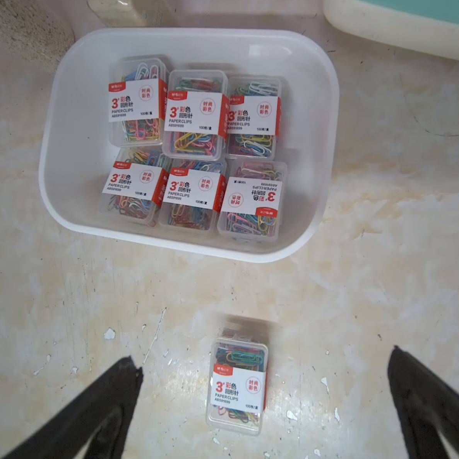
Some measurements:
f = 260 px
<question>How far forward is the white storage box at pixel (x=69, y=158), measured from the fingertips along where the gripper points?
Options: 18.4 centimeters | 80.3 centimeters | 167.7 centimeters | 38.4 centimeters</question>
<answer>18.4 centimeters</answer>
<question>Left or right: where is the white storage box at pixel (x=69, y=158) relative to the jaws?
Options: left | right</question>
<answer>left</answer>
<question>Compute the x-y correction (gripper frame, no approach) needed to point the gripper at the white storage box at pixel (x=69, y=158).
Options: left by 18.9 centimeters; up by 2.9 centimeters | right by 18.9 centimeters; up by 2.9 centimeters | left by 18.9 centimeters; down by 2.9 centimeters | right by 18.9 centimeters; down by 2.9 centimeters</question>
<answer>left by 18.9 centimeters; up by 2.9 centimeters</answer>
